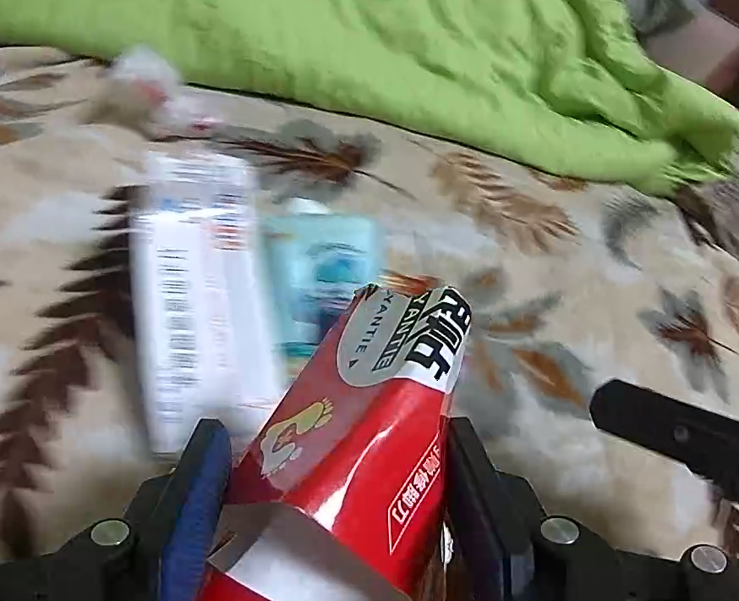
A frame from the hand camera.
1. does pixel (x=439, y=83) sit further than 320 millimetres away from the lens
Yep.
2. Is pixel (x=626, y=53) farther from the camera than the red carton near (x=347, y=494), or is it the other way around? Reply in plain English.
Between pixel (x=626, y=53) and the red carton near (x=347, y=494), the one lying at greater depth is pixel (x=626, y=53).
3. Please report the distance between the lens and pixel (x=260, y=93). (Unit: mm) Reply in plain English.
The camera depth at pixel (x=260, y=93) is 437 millimetres.
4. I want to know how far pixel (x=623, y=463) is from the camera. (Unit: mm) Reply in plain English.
The depth of pixel (x=623, y=463) is 262 millimetres.
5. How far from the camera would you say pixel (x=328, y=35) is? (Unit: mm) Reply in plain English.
The distance from the camera to pixel (x=328, y=35) is 455 millimetres.
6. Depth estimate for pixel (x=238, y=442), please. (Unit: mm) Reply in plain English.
In this image, the depth of pixel (x=238, y=442) is roughly 177 millimetres.
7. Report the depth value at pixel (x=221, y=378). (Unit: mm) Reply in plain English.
Pixel (x=221, y=378) has a depth from the camera of 185 millimetres.
